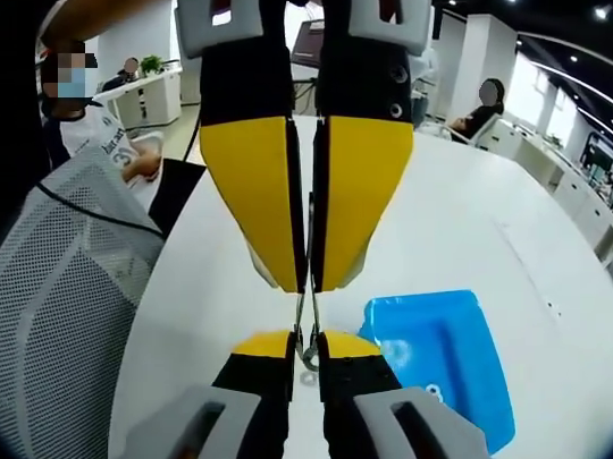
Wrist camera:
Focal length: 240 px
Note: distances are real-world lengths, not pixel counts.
Distance (point (162, 126), point (371, 261)): 355.4 centimetres
3D dist point (186, 379) to point (484, 202): 60.3 centimetres
point (162, 126) or point (371, 261) in front: point (371, 261)
nearest pick (point (484, 202), point (504, 137)): point (484, 202)
depth to point (312, 32): 69.6 centimetres
further back: point (179, 244) or point (186, 379): point (179, 244)
